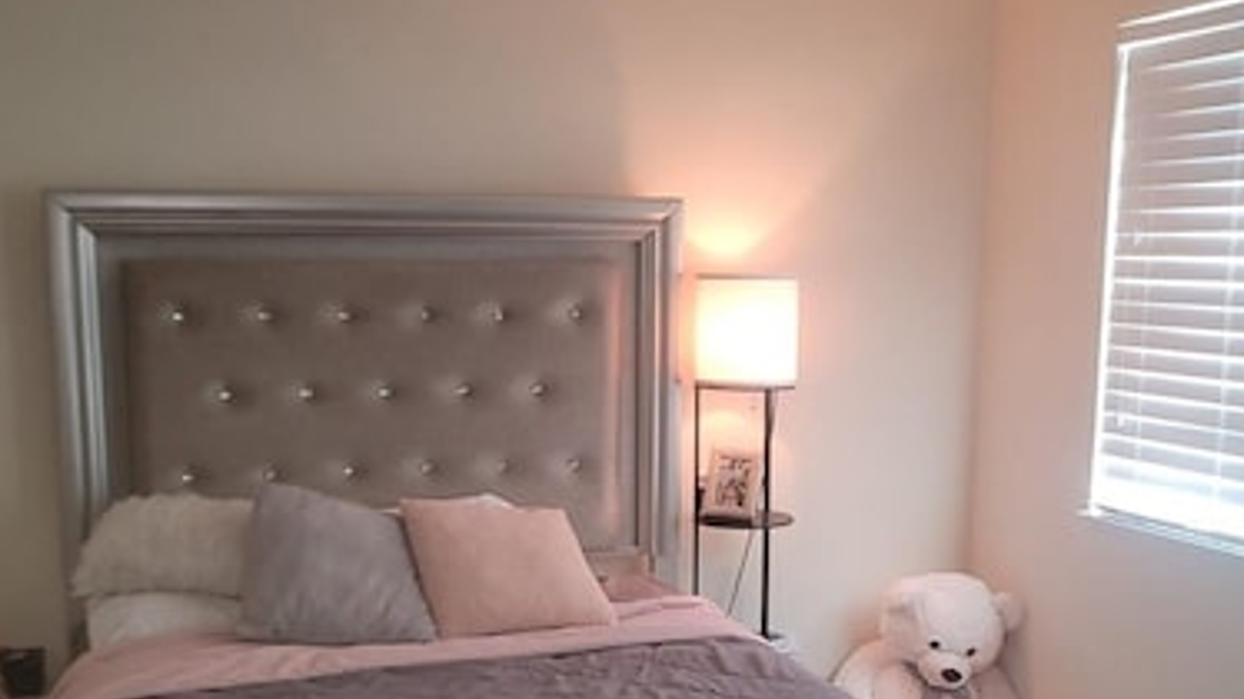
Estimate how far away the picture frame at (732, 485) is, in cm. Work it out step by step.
Endpoints: (745, 452), (745, 525)
True size ≈ 19.9 cm
Size in pixels = 525 - 452 = 73 px
Focal length ≈ 1470 px
Distance from the camera = focal length · true size / size in pixels = 1470 · 19.9 / 73 = 400.7 cm
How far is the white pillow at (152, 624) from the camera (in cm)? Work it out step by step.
Endpoints: (84, 627), (238, 605)
True size ≈ 34.0 cm
Size in pixels = √((238 - 84)² + (627 - 605)²) = 156 px
Distance from the camera = focal length · true size / size in pixels = 1470 · 34.0 / 156 = 320.4 cm
